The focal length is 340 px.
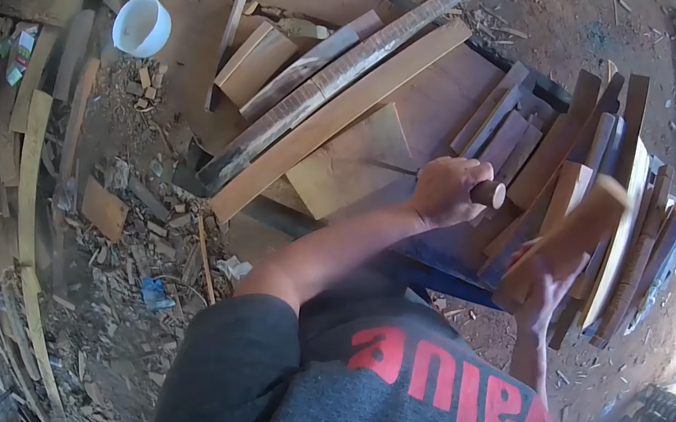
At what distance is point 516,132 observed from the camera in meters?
0.561

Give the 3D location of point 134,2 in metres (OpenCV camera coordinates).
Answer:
(-0.427, -0.382, 0.478)

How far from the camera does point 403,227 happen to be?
0.409 metres

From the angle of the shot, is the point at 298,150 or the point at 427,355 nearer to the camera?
the point at 427,355

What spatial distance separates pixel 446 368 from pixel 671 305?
252.3cm

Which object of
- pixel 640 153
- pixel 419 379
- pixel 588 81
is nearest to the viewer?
pixel 419 379

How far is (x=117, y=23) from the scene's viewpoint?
480 millimetres

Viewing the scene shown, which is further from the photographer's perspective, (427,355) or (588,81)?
(588,81)

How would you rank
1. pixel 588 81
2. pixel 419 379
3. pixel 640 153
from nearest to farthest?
pixel 419 379 → pixel 640 153 → pixel 588 81

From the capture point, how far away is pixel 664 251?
502 millimetres

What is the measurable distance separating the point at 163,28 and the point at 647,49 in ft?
7.455

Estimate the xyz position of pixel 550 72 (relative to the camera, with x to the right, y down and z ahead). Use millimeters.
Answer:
(936, -612, 1185)

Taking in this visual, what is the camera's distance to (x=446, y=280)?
641 millimetres

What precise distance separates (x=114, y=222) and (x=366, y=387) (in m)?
1.523

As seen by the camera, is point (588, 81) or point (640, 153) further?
point (588, 81)

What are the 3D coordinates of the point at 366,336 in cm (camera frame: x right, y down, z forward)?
(1.9, 9.7, 24.6)

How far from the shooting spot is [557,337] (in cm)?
58.0

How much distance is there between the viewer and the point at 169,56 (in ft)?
1.912

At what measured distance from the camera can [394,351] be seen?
225 millimetres

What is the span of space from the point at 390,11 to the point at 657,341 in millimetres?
2659

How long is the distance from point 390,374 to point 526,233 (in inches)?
18.62

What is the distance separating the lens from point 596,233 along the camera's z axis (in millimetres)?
310

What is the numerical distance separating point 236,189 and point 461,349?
47.1 centimetres
